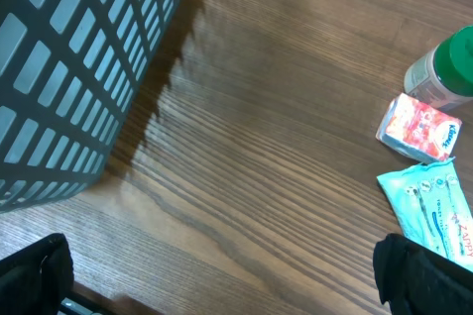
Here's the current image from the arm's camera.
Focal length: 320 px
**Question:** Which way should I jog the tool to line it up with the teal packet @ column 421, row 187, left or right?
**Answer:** right

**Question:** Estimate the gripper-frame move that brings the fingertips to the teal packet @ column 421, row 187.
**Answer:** 0.200 meters to the right; 0.119 meters down; 0.203 meters forward

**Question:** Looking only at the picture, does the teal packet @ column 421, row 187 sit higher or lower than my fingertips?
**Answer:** higher

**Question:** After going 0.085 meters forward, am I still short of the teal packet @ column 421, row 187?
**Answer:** yes

